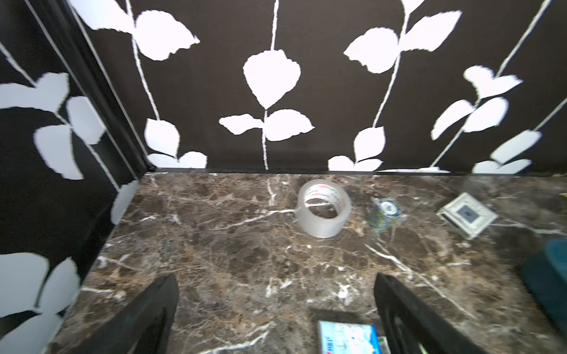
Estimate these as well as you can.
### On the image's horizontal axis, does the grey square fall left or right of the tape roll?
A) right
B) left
A) right

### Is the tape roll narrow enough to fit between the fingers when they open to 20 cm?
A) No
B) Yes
B) Yes

